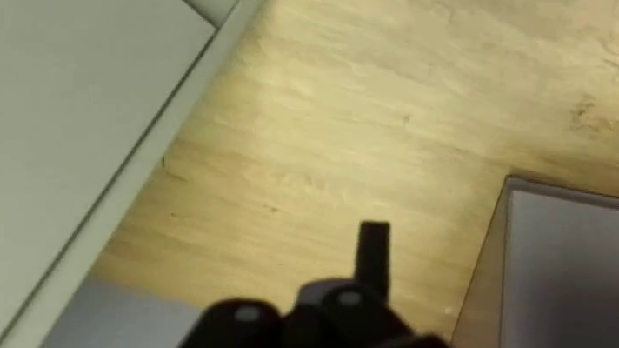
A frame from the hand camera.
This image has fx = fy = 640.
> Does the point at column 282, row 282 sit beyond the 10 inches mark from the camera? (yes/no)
yes
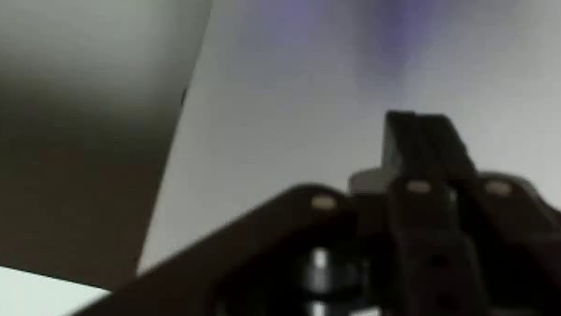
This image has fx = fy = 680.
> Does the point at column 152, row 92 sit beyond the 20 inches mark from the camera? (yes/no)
yes
